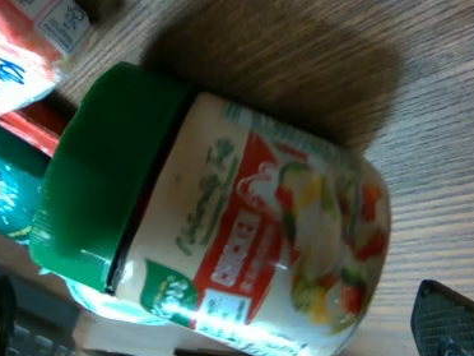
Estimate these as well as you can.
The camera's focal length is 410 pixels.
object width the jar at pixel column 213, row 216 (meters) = 0.060
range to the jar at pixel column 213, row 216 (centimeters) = 9.8
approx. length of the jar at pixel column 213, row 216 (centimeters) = 8.7
